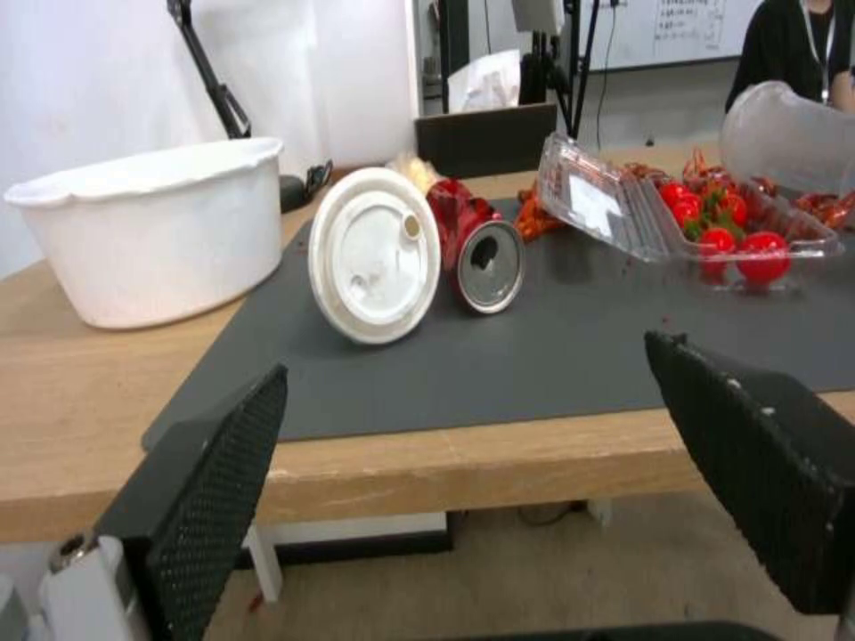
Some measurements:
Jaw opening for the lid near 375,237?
It measures about 87 mm.
